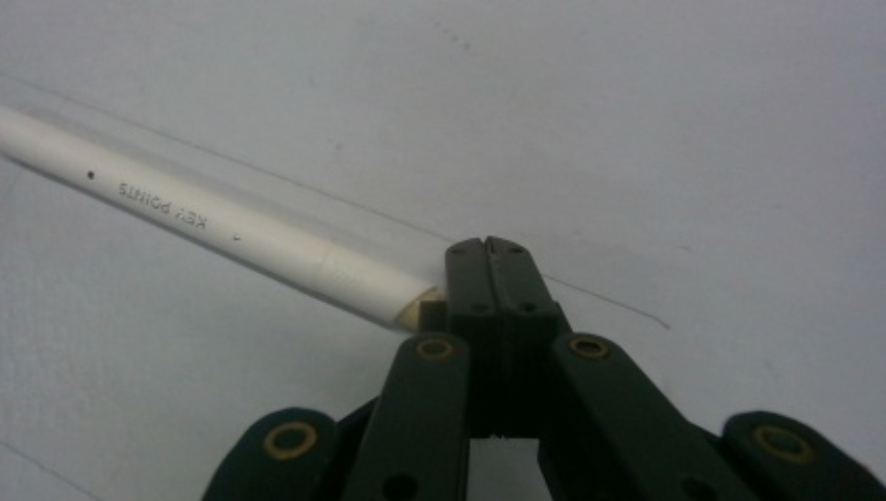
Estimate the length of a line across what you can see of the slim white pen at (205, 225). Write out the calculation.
True size ~ 1.4 cm
Edges: (199, 241), (218, 197)
Apparent size = sqrt((218 - 199)**2 + (241 - 197)**2) = 48 px
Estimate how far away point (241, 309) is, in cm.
12.3
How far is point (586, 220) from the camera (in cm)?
12.0
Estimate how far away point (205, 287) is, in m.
0.125
